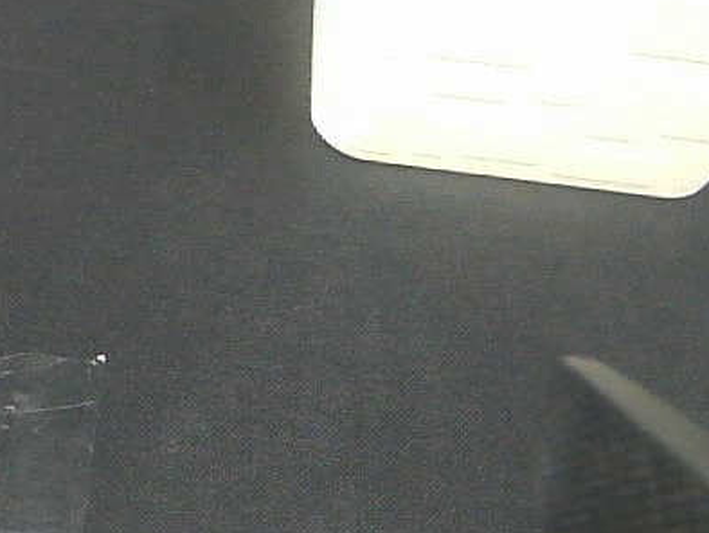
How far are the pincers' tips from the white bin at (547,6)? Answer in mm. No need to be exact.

301 millimeters

